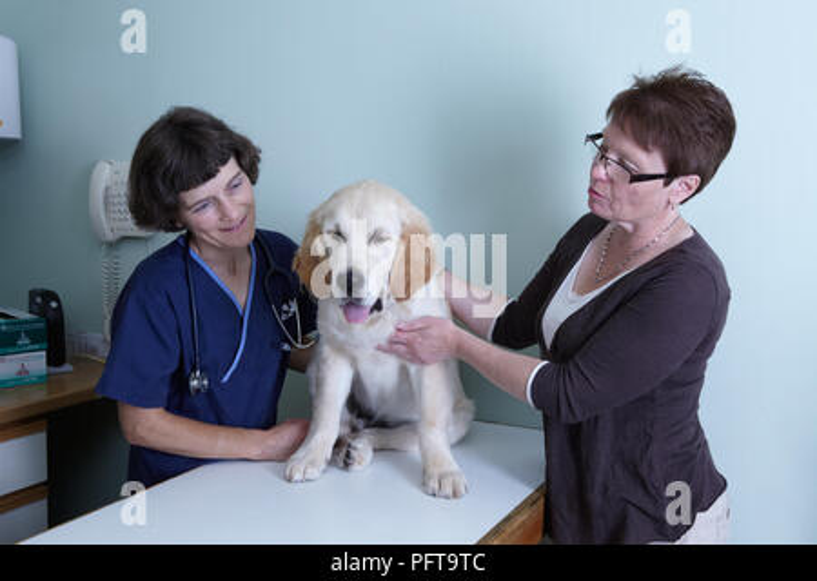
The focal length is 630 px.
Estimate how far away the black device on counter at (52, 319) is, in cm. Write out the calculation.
Edge pixels: (36, 288), (62, 366)
True span ≈ 27.3 cm
Span in the image = √((62 - 36)² + (366 - 288)²) = 82 px
Depth = focal length × true span / span in the image = 630 × 27.3 / 82 = 209.7 cm
